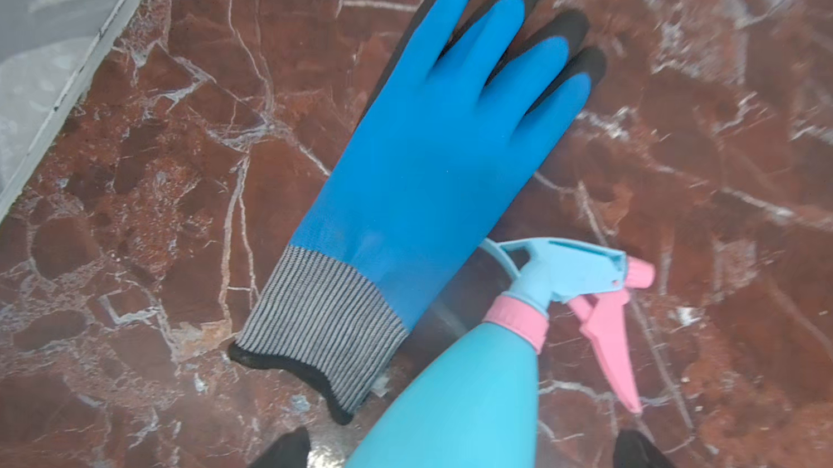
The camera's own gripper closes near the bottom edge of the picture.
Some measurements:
To be level with the pink nozzle at (640, 272), the gripper must still advance 10.7 centimetres.
The glove at (469, 113) sits 14.9 centimetres from the gripper's fingertips.
Measured sideways from the fingers, the position of the pink nozzle at (640, 272) is 9.7 centimetres to the right.
